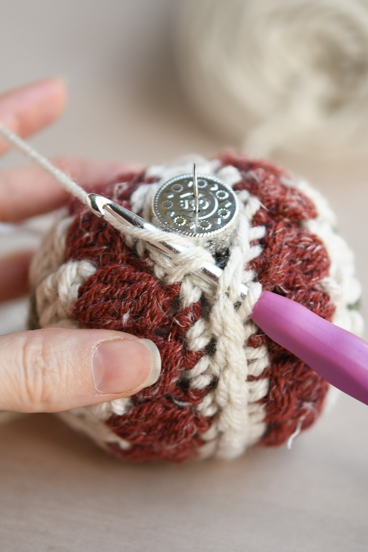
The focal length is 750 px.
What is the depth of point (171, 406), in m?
0.184
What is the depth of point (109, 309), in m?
0.178
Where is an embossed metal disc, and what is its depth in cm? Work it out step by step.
Pixel: (209, 213)
Edge pixels: (156, 193), (235, 226)
Size in the image = √((235 - 156)² + (226 - 193)²) = 86 px
Physical size ≈ 2.1 cm
Distance from the camera = focal length × physical size / size in the image = 750 × 2.1 / 86 = 18.3 cm
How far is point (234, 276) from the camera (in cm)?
17.6
